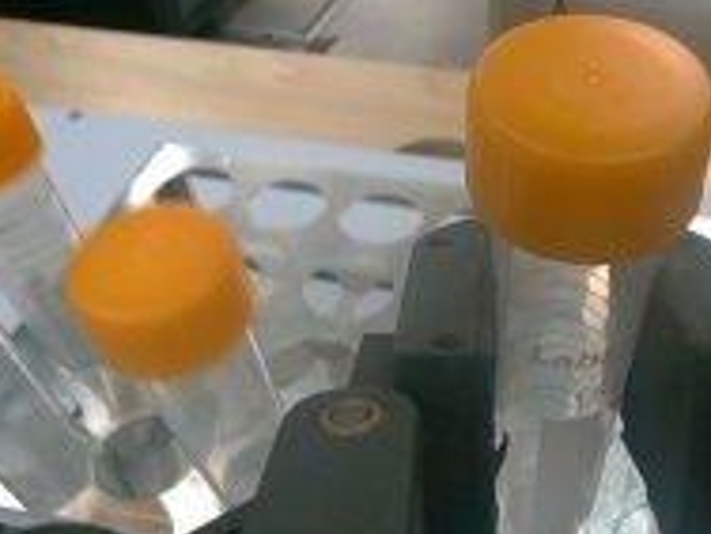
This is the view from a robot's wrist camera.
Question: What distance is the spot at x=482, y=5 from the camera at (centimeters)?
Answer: Depth: 188.9 cm.

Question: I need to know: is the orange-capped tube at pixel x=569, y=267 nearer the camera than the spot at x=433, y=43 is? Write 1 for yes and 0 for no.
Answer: 1

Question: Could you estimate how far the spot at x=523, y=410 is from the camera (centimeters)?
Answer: I'd estimate 8.5 cm.

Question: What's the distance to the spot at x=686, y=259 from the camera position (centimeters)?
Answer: About 8.5 cm.

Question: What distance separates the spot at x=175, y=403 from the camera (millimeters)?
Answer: Its depth is about 112 mm.

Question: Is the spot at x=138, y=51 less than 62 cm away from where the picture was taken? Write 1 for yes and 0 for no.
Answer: 1

